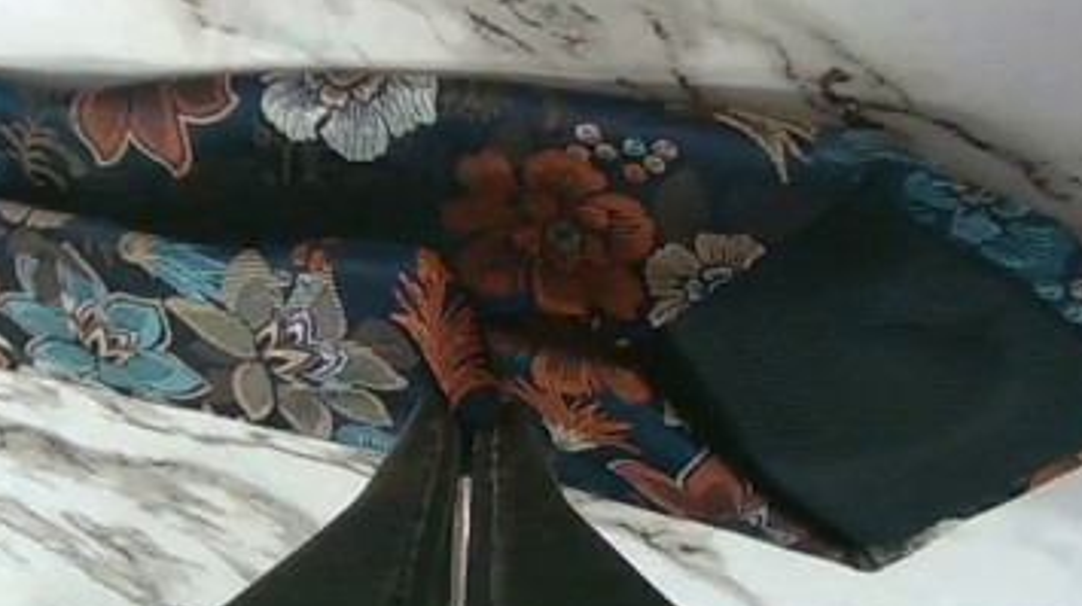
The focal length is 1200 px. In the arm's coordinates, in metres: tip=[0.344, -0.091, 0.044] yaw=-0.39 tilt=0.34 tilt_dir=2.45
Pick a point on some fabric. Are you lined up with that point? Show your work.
Fabric: pixel (306, 251)
Going straight down, the gripper lands at: (528, 313)
Offset right in the image ≈ -0.028 m
Offset up in the image ≈ 0.008 m
Image right, in the arm's axes = (cos(yaw), sin(yaw)) = (cos(-0.39), sin(-0.39)) = (0.925, -0.380)
Image up, in the arm's axes = (-sin(yaw), cos(yaw)) = (0.380, 0.925)
Move = offset right * image right + offset up * image up = -0.028 * (0.925, -0.380) + 0.008 * (0.380, 0.925) = (-0.023, 0.018) m
Goal = tip + move = (0.344, -0.091) + (-0.023, 0.018) = (0.321, -0.073) m
Length of the move = sqrt((-0.023)^2 + 0.018^2) = 0.029 m
Lined up (within 0.02 m)? 0.029 >= 0.02, so no
